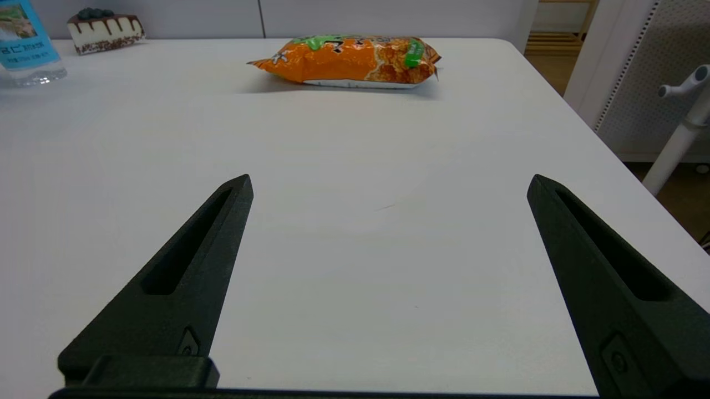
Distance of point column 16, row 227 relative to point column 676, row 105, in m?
1.653
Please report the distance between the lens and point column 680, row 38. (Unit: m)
1.028
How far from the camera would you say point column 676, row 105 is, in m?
1.187
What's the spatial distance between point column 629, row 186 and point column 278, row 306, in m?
0.332
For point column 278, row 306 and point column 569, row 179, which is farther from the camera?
point column 569, row 179
